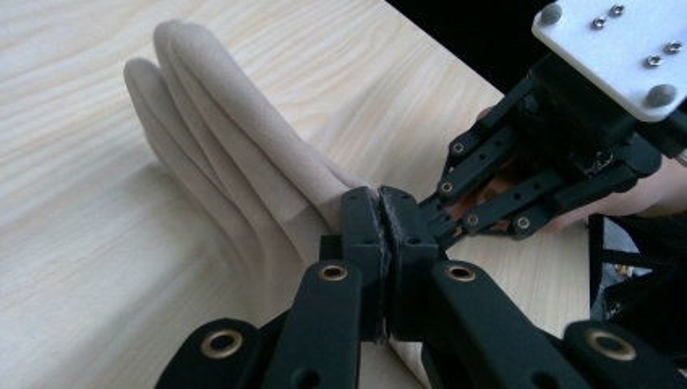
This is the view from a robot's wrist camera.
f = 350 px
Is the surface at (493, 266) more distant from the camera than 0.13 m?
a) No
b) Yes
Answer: b
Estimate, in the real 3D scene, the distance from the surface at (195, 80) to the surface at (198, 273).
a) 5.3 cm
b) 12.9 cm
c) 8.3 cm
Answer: c
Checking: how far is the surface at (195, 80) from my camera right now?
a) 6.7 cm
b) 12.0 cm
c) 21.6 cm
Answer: b
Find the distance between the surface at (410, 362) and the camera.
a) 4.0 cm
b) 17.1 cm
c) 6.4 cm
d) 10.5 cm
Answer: b
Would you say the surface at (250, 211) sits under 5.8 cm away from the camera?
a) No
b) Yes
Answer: a
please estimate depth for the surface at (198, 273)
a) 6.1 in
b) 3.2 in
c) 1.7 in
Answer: a
